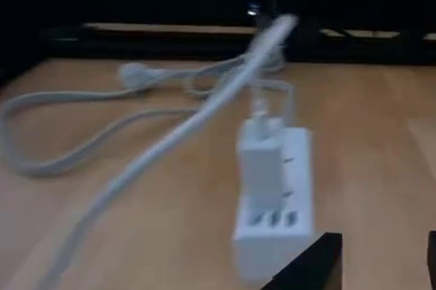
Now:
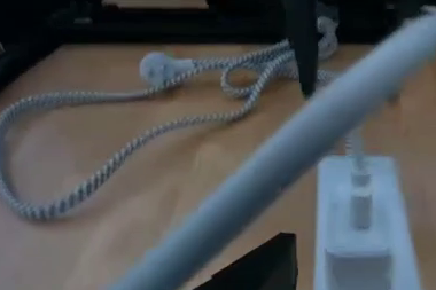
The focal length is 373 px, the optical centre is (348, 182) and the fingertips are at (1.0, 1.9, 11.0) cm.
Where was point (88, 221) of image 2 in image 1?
[77, 177]
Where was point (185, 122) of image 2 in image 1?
[155, 112]
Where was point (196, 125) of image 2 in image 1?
[164, 115]
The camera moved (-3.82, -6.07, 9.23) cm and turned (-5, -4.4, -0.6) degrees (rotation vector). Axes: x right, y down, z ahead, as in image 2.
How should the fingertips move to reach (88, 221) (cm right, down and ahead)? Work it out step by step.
Match in image 1: (77, 177)
Lens distortion: small
Corrected for the turn = (77, 177) rotated by (5, 4.4, 0.6) degrees = (118, 143)
Shift in y = 143 − 221 = -78 px
Pixels from centre = 143 − 182 = -39 px
Depth = (focal length × move down − pixels from centre × move ahead) / shift = (373 × (-6.07) − (-39) × 9.23) / (-78) = (-2264.11 − (-359.97)) / (-78) = -1904.14 / (-78) = 24.4 cm
Right of the camera ≈ -17.2 cm
Down from the camera ≈ 2.6 cm
From the fingertips = (right, down, depth) − fingertips = (-17.2, 2.6, 24.4) − (1.0, 1.9, 11.0) = (-18.2, 0.7, 13.4) cm
Between the fingers? no
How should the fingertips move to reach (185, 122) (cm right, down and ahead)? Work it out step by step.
Match in image 1: (155, 112)
Lens distortion: small
Corrected for the turn = (155, 112) rotated by (5, 4.4, 0.6) degrees = (187, 79)
Shift in y = 79 − 122 = -43 px
Pixels from centre = 79 − 182 = -103 px
Depth = (focal length × move down − pixels from centre × move ahead) / shift = (373 × (-6.07) − (-103) × 9.23) / (-43) = (-2264.11 − (-950.69)) / (-43) = -1313.42 / (-43) = 30.5 cm
Right of the camera = (x − centre x) × depth / focal length = (185 − 348) × 30.5 / 373 = -13.3 cm
Down from the camera = (y − centre y) × depth / focal length = (122 − 182) × 30.5 / 373 = -4.9 cm
From the fingertips = (right, down, depth) − fingertips = (-13.3, -4.9, 30.5) − (1.0, 1.9, 11.0) = (-14.3, -6.8, 19.5) cm
Between the fingers? no
